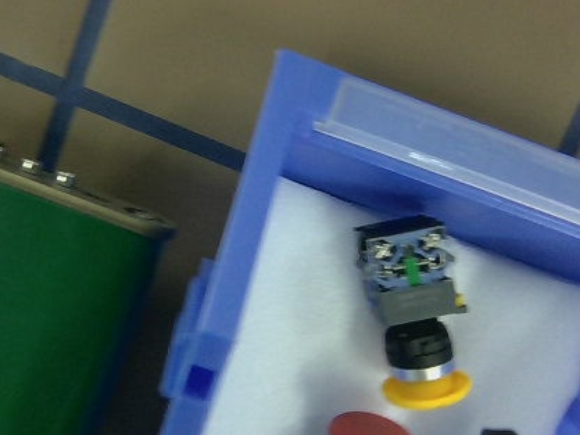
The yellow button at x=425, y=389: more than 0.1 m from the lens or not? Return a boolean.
True
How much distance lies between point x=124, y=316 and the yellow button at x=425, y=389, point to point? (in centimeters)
Roughly 13.6 cm
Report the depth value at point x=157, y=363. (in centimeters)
Roughly 32.7 cm
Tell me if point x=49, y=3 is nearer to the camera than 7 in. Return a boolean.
False
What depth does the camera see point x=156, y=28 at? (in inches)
Roughly 11.9 in
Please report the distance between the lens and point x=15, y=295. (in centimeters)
Roughly 24.6 cm
